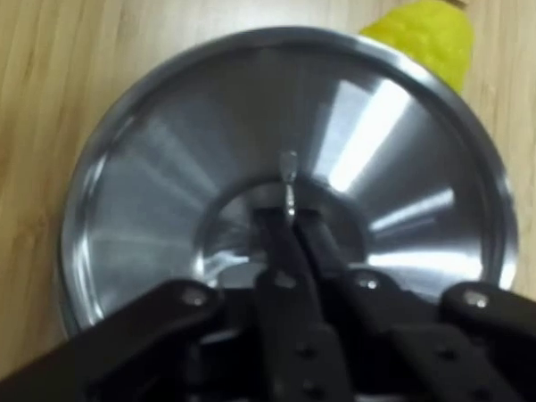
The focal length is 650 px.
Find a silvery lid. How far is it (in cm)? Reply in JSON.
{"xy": [176, 180], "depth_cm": 17.3}
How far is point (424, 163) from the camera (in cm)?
17.1
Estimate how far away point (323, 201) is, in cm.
17.0
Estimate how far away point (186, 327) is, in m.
0.112
